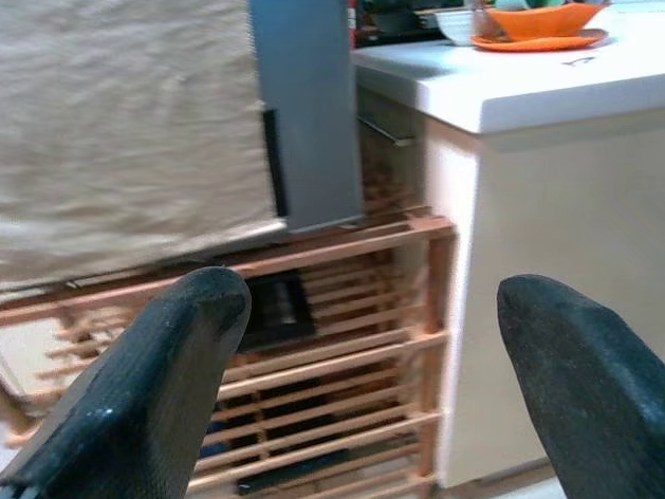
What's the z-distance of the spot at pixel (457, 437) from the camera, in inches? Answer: It's 30.3 in away.
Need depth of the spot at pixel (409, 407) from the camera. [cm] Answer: Estimated at 74.5 cm.
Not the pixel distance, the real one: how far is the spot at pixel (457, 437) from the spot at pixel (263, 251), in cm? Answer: Estimated: 51.5 cm.
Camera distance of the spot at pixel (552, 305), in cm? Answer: Approximately 8.0 cm.
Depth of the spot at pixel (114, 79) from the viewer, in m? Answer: About 0.386 m.
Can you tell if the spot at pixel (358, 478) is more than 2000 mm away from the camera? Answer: No
